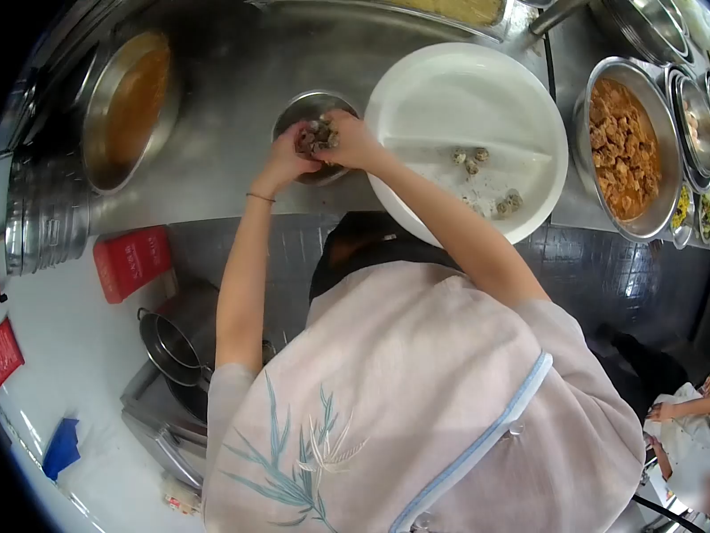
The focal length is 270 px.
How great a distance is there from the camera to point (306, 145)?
433mm

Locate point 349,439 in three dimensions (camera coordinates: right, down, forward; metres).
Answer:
(-0.007, 0.121, 0.165)

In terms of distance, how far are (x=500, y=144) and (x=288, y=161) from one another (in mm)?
380

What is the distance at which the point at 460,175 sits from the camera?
1.529 feet

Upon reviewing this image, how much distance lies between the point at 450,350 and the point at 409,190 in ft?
0.652

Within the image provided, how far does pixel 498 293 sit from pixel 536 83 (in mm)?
410

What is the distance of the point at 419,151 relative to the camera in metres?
0.466

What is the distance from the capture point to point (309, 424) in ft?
0.611

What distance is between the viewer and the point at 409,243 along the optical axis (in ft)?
1.624

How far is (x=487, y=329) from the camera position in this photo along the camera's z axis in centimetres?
19.2

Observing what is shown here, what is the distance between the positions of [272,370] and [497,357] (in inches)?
6.85

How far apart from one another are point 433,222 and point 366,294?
0.121m

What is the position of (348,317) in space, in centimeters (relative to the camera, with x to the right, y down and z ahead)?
(-0.6, 5.0, 26.6)

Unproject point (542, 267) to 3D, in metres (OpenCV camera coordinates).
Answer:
(1.094, 0.006, 1.337)

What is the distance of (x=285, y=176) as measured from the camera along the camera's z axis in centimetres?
35.8

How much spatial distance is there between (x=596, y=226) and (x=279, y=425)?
724 millimetres

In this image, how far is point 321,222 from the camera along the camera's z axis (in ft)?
4.399

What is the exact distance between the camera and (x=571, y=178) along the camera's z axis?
426 millimetres
